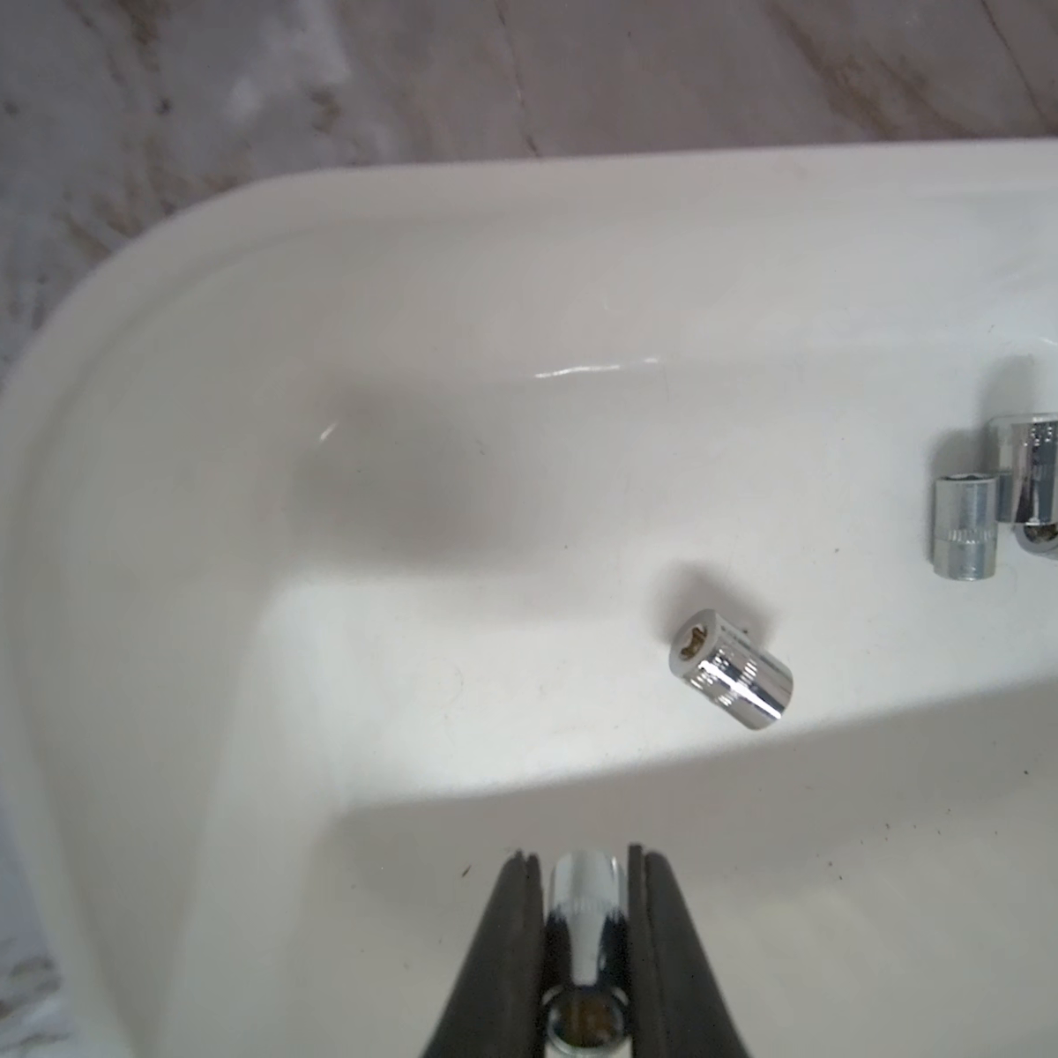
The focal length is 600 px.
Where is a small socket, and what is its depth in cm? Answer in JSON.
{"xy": [733, 674], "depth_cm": 14.0}
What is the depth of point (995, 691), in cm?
17.0
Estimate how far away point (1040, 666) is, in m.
0.171
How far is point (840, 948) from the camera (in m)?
0.154
